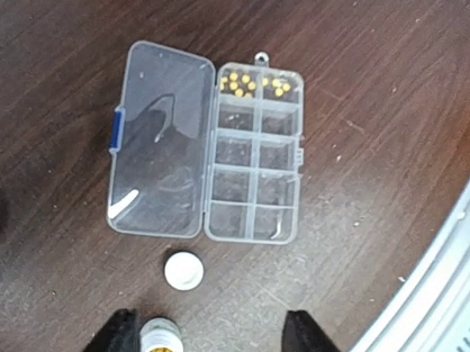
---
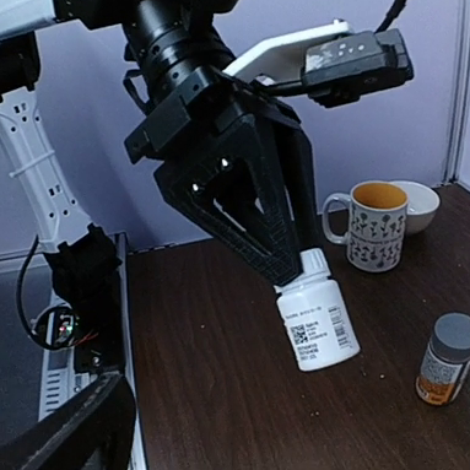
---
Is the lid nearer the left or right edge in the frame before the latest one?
left
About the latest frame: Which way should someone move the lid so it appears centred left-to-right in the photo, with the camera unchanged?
left
